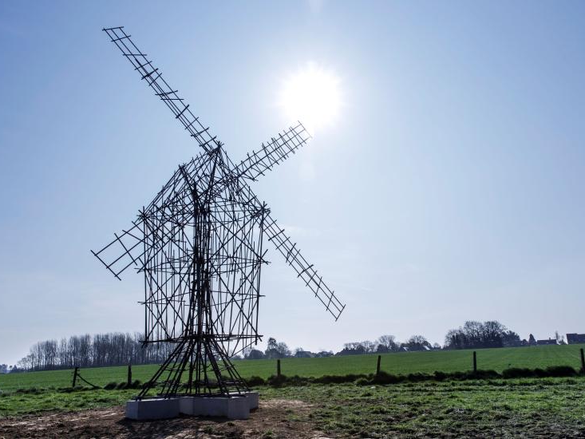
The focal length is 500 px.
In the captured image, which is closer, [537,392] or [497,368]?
[537,392]

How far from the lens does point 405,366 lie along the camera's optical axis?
5496cm

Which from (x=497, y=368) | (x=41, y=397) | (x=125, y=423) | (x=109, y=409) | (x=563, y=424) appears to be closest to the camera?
(x=563, y=424)

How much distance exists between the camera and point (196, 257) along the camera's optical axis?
671 inches

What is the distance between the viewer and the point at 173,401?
15.9 meters

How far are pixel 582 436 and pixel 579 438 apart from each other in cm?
29

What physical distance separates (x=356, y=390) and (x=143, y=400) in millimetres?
11400

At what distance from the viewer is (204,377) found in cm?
1645

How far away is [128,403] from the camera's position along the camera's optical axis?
15523 millimetres

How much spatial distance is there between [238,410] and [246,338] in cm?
310

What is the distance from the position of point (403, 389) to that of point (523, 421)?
10743mm

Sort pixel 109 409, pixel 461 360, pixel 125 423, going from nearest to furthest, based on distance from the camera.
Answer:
pixel 125 423, pixel 109 409, pixel 461 360

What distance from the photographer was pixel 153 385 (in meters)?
17.0

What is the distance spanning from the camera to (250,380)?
1206 inches

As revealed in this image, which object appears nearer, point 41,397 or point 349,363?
point 41,397

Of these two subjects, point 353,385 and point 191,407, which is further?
point 353,385

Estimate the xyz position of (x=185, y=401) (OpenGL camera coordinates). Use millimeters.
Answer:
(-3427, -5819, -15950)

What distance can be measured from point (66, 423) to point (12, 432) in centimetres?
145

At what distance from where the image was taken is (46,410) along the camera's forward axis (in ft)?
63.6

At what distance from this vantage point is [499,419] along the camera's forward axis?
1337 centimetres

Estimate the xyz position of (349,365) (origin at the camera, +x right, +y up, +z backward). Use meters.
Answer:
(6.72, -17.36, -58.81)

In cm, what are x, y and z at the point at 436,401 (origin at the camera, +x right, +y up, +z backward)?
(514, -650, -1773)

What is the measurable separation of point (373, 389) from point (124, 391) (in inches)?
558
